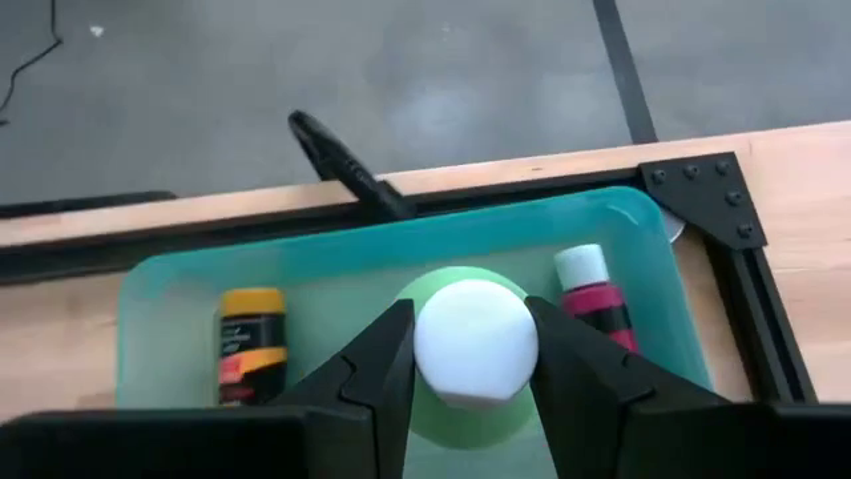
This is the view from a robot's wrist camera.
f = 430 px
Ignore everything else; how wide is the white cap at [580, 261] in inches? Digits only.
1.0
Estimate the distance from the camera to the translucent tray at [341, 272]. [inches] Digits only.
10.4
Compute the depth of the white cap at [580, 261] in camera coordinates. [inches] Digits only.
9.2
